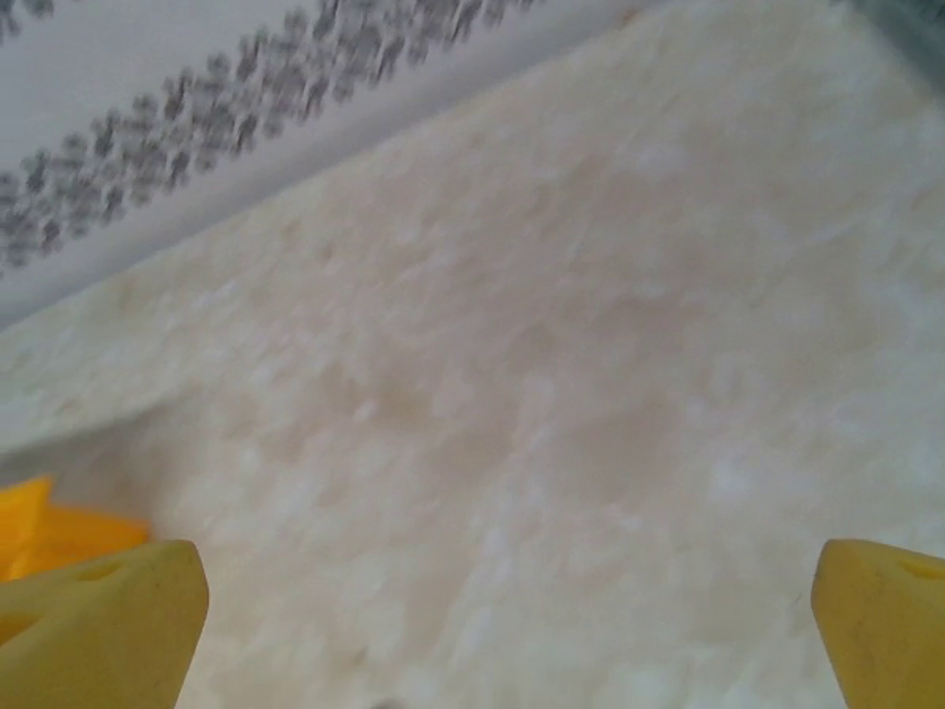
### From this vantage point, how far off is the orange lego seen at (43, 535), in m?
0.322 m

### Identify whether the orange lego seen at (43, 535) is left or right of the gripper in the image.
left

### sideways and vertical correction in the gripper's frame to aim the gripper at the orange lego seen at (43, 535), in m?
left by 0.242 m and down by 0.162 m

